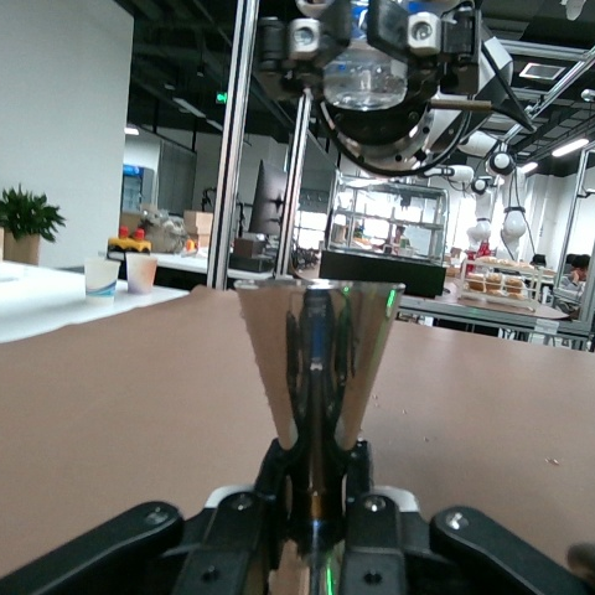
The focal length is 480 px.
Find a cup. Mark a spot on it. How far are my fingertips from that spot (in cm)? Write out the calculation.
Where the fingertips would meet: pixel (319, 484), depth ≈ 16.4 cm
Cup: pixel (102, 272), depth ≈ 95.4 cm
Ahead = object depth - fingertip depth = 95.4 - 16.4 = 79.0 cm
Right of the fingertips ≈ -48.3 cm
Down from the fingertips ≈ -12.3 cm
Distance = √(ahead² + right² + down²) = √(79.0² + (-48.3)² + (-12.3)²) = 93.4 cm
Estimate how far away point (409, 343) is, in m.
0.961
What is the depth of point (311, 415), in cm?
11.6
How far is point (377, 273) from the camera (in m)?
1.848
